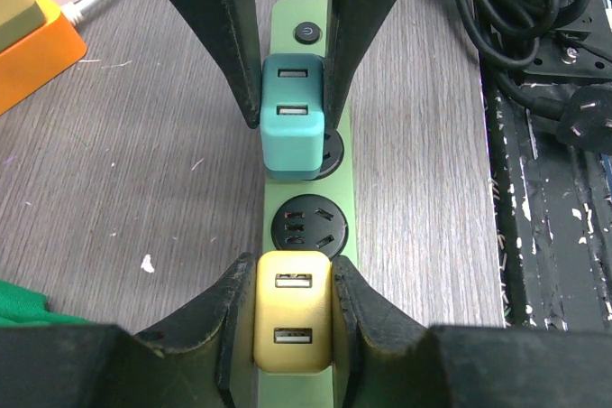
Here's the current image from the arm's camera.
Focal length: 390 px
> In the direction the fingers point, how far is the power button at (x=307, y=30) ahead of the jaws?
Around 5.7 in forward.
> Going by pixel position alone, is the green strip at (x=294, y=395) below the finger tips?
Yes.
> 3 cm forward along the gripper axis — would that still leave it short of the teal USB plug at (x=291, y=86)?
yes
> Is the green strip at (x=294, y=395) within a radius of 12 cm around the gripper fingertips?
yes
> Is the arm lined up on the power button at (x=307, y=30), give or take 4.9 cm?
yes
